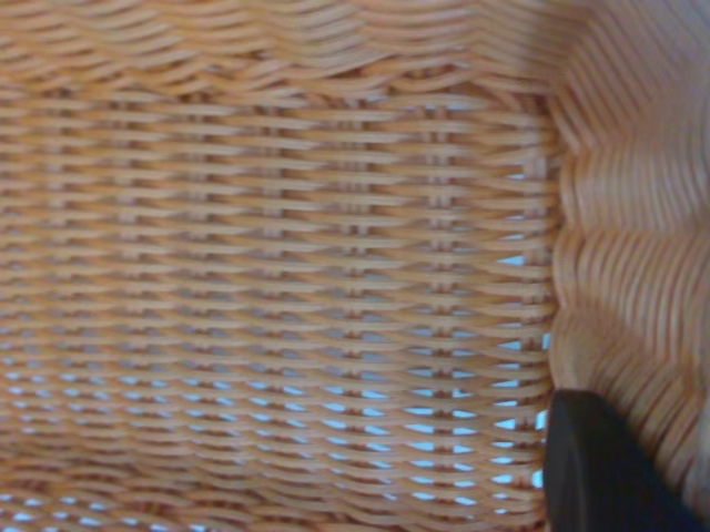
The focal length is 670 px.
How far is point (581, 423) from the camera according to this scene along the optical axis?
108mm

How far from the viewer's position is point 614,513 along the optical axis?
0.086 meters

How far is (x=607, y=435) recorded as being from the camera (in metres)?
0.105
